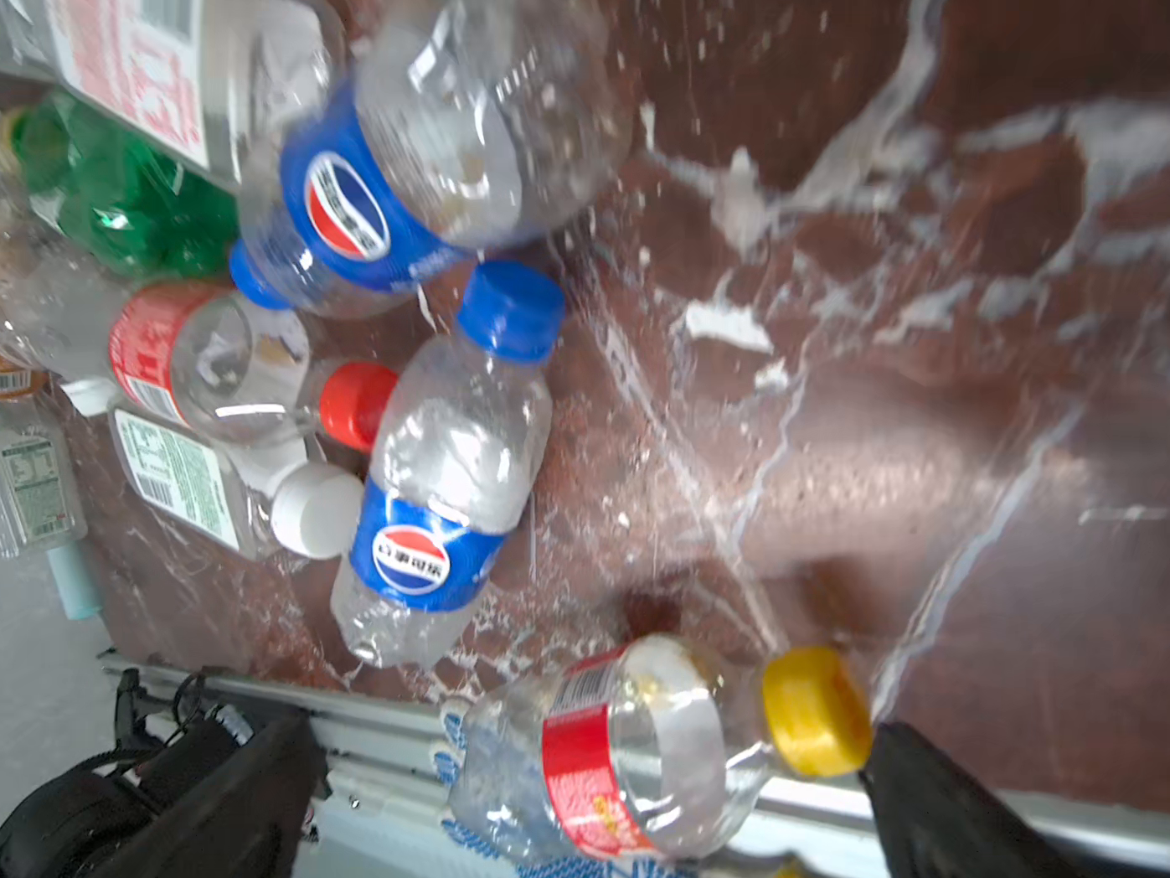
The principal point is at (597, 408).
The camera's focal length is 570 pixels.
1. pos of the green bottle relative to cam, x right, y down, z forward, in cm
(-17.6, -8.0, 22.7)
